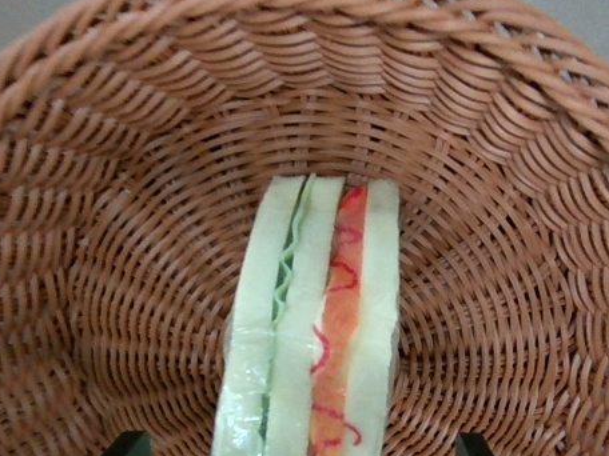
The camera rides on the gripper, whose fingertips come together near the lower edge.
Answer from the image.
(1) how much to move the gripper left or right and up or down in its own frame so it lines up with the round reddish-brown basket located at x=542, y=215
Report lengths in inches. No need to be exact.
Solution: Right by 3 in / up by 3 in.
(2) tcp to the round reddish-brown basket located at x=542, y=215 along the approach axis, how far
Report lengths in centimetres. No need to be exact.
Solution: 5 cm.
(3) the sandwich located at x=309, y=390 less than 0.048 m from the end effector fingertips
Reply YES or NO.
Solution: YES.
